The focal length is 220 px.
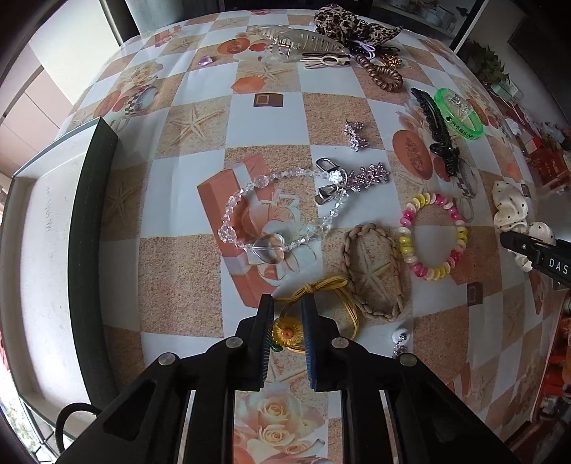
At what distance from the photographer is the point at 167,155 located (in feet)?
0.484

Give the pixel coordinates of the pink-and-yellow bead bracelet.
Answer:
(433, 237)

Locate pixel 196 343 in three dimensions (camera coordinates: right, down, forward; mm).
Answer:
(-59, 63, 121)

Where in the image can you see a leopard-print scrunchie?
(342, 21)

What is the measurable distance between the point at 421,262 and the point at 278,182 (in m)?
0.114

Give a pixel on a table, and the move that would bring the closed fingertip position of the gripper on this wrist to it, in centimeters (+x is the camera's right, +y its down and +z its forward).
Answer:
(321, 106), offset (2.9, -15.5, 3.4)

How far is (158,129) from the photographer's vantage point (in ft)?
0.504

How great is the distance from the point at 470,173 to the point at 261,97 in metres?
0.221

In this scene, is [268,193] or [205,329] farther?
[268,193]

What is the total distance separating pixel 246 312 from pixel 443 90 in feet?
1.049

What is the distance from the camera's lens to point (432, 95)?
0.186 metres

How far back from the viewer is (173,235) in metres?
0.135

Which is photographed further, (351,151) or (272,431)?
(351,151)

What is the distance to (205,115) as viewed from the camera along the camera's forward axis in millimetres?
158

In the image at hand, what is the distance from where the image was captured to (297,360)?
0.123 meters

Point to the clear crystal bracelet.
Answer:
[281, 213]

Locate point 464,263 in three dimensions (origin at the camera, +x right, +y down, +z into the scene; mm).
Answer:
(148, 16, 141)

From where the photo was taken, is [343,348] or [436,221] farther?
[436,221]

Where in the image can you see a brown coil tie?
(384, 76)

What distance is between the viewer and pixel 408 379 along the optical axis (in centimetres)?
5.1

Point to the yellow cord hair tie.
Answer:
(331,299)

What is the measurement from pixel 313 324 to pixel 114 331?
147mm

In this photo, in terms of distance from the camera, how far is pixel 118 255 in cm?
12.9
